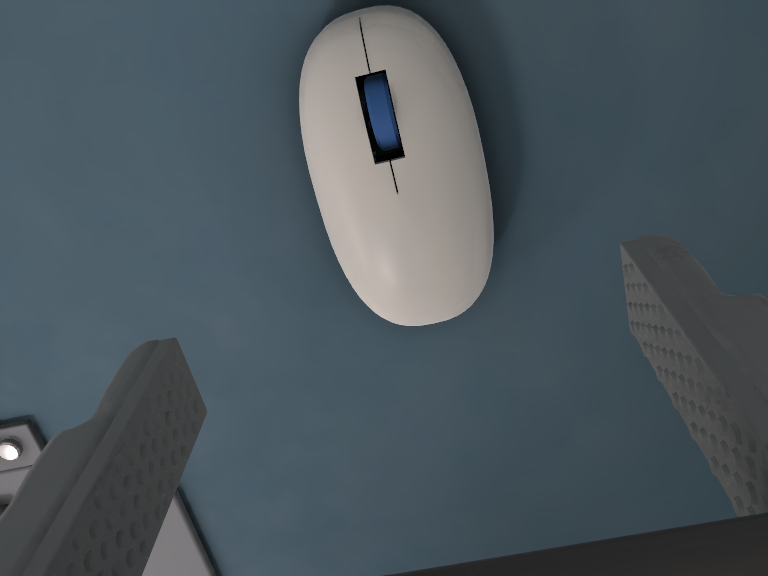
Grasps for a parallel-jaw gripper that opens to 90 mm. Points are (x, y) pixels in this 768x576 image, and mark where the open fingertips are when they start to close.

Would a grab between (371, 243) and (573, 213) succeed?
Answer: No

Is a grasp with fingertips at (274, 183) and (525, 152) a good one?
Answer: Yes

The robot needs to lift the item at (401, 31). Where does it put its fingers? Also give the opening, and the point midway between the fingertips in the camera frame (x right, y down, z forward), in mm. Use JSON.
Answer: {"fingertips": [[289, 192], [513, 139]], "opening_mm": 79, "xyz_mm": [5, -41, 250]}

